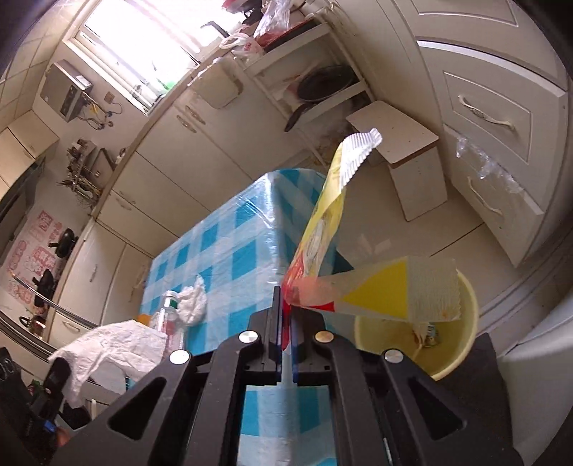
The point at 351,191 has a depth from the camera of 34.4 in.
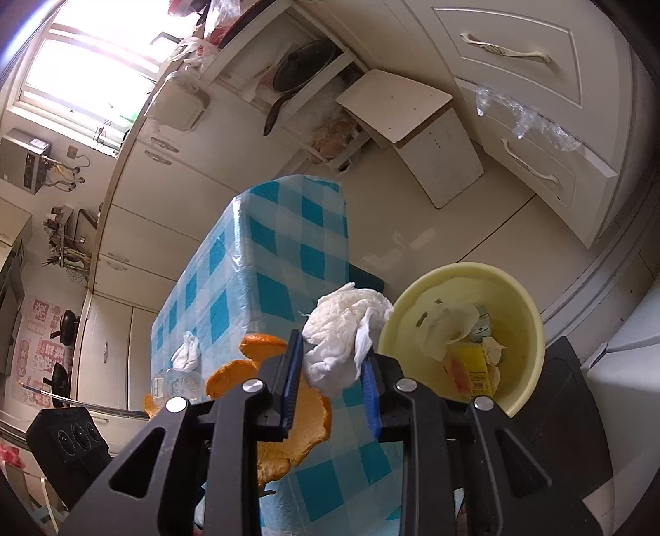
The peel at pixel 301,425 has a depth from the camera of 5.0 in.
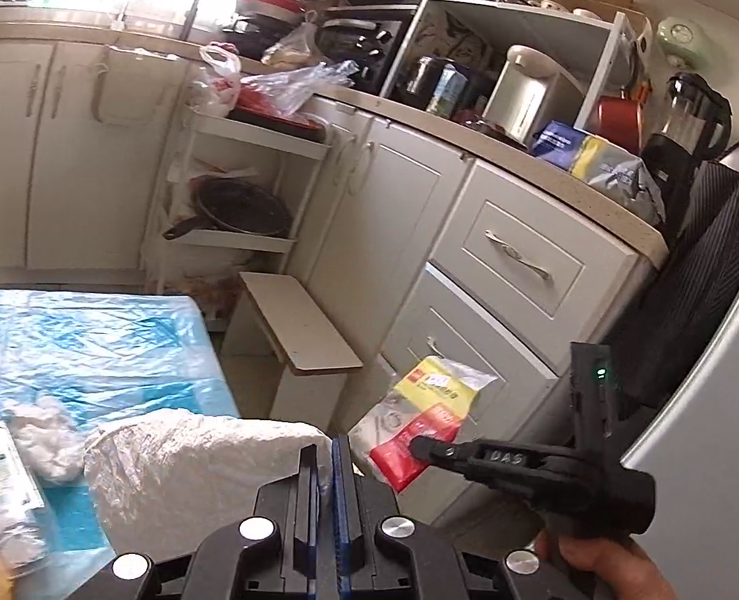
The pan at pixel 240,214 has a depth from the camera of 40.8 in.
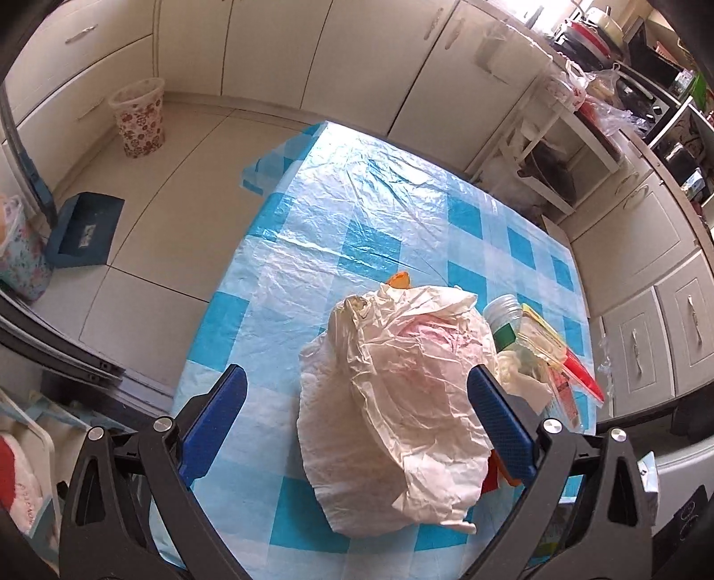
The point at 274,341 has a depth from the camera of 7.3 in.
